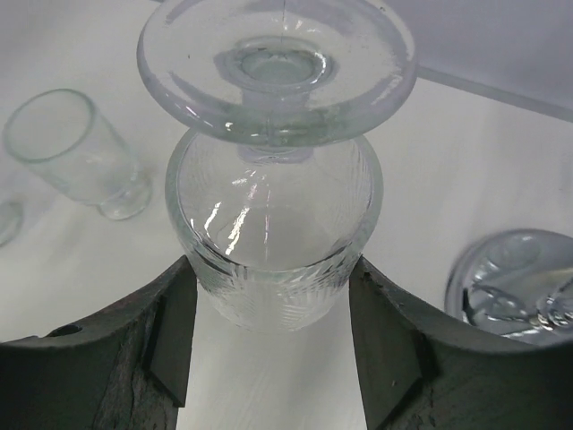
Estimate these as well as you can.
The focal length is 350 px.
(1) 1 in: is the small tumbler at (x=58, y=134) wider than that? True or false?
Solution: True.
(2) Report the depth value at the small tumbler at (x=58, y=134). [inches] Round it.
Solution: Around 11 in.
